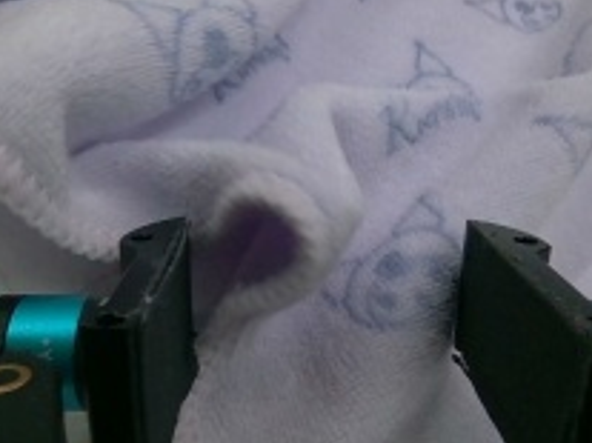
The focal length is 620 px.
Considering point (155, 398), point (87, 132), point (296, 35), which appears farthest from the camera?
point (296, 35)

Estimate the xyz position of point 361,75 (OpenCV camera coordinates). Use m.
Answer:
(0.015, -0.033, 0.143)

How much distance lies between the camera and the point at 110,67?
0.298ft

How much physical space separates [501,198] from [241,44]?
0.186 feet

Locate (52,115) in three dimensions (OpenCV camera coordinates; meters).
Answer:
(-0.034, -0.015, 0.085)

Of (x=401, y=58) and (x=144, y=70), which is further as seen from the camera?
(x=401, y=58)

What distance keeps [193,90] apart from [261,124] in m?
0.015

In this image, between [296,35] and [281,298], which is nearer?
[281,298]

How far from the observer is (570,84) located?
151 millimetres

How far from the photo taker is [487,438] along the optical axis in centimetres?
9.2

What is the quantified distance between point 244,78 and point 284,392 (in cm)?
6.5

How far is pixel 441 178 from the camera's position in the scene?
120 millimetres

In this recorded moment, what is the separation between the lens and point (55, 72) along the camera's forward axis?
0.085 metres

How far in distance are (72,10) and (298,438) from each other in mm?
70

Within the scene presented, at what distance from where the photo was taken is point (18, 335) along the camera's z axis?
0.070m

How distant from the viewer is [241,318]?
0.090 m

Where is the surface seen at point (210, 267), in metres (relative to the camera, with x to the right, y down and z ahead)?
(-0.013, 0.007, 0.094)

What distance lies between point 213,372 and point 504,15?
13.4 centimetres

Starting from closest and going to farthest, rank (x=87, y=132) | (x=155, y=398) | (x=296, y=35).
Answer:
1. (x=155, y=398)
2. (x=87, y=132)
3. (x=296, y=35)

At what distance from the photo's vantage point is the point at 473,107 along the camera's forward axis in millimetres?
139

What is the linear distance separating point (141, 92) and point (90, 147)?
12 millimetres

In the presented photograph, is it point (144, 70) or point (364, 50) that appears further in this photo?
point (364, 50)

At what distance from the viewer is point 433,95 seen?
13.4 centimetres
